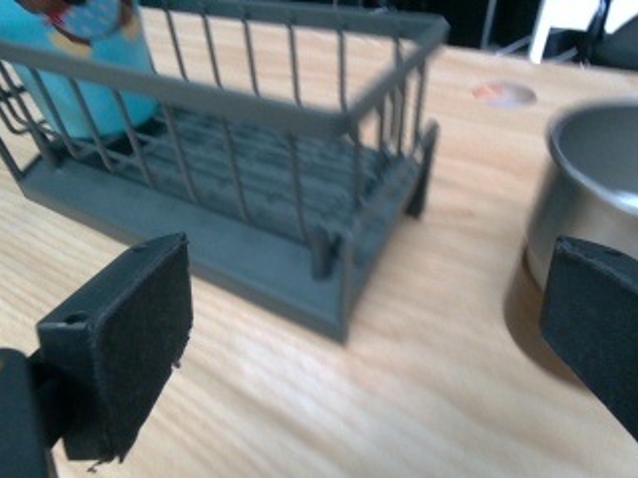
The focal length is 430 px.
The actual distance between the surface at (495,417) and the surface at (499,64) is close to 34.8 centimetres.
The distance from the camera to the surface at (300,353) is 18.1 centimetres.
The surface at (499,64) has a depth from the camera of 39.9 centimetres.
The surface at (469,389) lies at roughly 16.5 centimetres from the camera.
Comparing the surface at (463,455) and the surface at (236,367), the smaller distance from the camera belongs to the surface at (463,455).
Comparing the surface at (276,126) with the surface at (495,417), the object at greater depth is the surface at (495,417).
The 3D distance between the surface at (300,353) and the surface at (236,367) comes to 2.7 centimetres.
